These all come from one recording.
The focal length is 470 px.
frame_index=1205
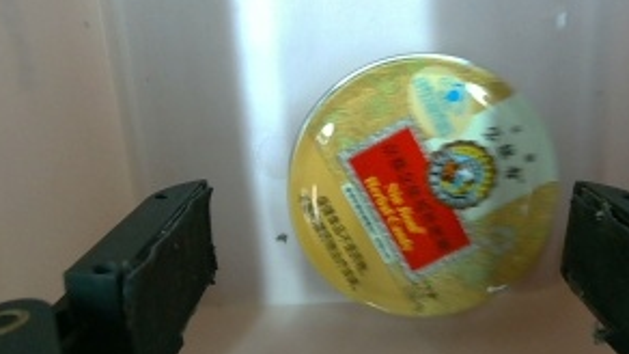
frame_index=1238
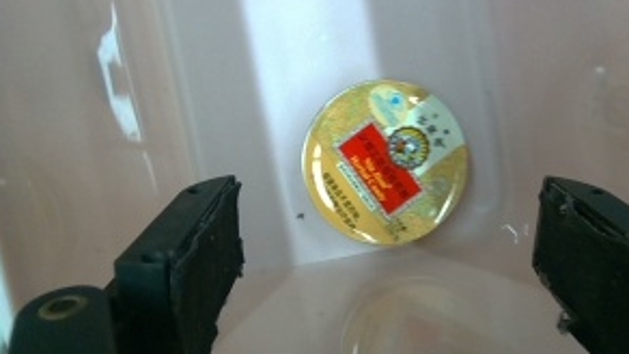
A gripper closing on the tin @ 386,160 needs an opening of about 7cm.
